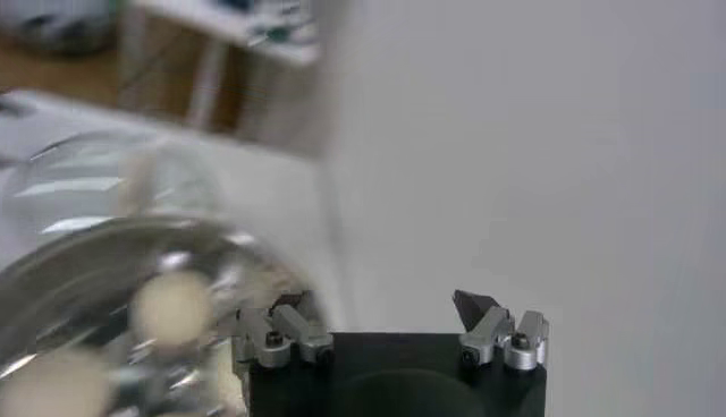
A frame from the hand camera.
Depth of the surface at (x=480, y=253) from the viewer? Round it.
Its depth is about 49 cm.

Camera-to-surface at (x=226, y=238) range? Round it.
It's about 43 cm away.

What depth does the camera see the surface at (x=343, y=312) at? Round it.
Around 65 cm.

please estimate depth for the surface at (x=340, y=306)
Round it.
66 cm from the camera.

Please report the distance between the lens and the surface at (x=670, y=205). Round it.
That's 30 cm.

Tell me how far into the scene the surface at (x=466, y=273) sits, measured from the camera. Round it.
The surface at (x=466, y=273) sits about 50 cm away.

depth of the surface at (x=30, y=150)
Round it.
The camera is 58 cm from the surface at (x=30, y=150).

